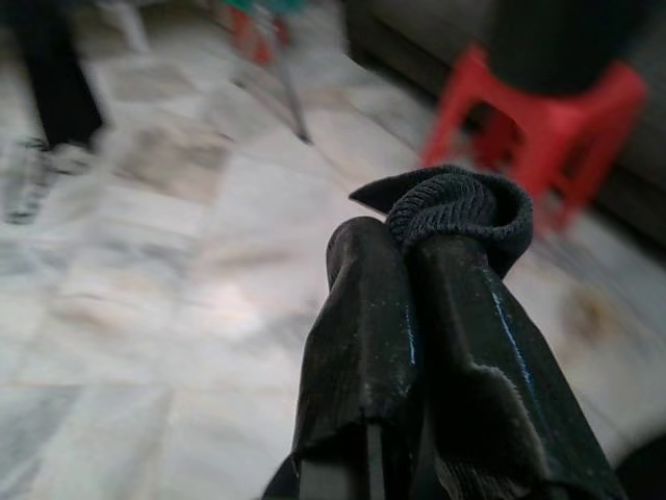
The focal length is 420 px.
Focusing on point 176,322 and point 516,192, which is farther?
point 176,322

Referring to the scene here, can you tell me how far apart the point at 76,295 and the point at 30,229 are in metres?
0.252

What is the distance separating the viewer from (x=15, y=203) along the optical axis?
3.531 ft

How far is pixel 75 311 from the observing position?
2.937 ft

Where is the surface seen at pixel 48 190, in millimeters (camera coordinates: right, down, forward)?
(-758, -142, 1115)

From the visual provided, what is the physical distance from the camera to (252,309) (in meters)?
0.923

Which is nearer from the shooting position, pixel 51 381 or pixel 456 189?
pixel 456 189

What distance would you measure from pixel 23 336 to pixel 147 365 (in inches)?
10.50

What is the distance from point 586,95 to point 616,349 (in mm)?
535

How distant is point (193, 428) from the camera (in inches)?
31.03

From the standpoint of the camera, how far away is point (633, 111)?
0.868 meters

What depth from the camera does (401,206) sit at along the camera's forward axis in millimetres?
85

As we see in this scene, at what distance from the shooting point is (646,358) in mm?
894

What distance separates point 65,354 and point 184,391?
0.259m

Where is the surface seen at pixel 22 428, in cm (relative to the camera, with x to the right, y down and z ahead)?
(-57.3, 34.0, 77.5)

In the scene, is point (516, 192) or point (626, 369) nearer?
point (516, 192)

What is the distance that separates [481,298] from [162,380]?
2.907ft

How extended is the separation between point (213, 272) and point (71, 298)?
305 millimetres

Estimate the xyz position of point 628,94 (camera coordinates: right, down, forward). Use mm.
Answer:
(580, -295, 833)

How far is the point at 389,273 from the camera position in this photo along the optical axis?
0.067m

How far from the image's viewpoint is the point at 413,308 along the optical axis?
0.064 meters
